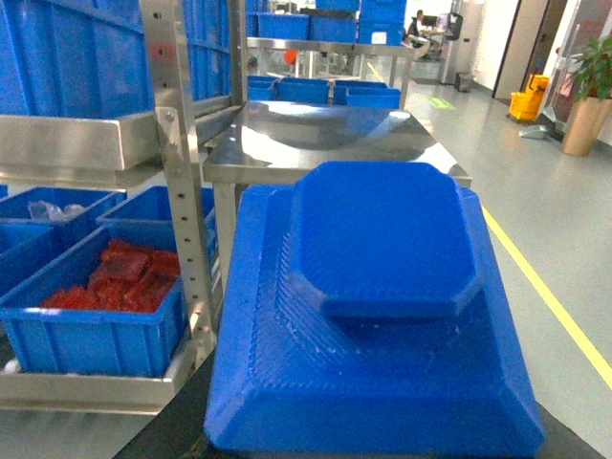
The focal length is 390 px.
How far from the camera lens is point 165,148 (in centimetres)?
68.0

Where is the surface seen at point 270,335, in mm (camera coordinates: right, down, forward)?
(-8, 16, 65)

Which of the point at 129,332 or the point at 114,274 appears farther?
the point at 114,274

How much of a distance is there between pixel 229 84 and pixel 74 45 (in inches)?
33.40

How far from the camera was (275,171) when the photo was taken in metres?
0.788

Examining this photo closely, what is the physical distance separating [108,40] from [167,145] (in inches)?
7.78

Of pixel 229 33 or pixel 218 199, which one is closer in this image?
pixel 218 199

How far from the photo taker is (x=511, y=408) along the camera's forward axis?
0.059m

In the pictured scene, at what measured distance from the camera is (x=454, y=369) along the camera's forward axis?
0.062 meters

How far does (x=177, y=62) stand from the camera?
61.2cm

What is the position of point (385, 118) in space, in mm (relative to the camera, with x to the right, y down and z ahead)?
(222, -381, 1212)

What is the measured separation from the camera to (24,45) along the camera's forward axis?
49.9cm

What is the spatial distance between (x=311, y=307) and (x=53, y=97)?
63.7 centimetres

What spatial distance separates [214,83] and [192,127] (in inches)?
22.20

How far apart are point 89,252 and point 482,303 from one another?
1.239 meters

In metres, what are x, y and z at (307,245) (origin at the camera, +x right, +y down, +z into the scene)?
(-0.001, 0.001, 0.061)

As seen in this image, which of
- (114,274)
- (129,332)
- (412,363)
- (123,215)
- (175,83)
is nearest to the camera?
(412,363)

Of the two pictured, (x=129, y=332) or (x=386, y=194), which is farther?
(x=129, y=332)

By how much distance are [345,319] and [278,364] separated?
1.3 cm

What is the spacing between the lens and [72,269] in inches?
40.11

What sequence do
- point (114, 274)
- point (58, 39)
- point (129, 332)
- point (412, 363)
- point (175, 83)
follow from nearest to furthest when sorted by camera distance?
point (412, 363) < point (58, 39) < point (175, 83) < point (129, 332) < point (114, 274)

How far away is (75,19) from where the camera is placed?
56.0 cm

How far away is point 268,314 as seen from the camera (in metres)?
0.067
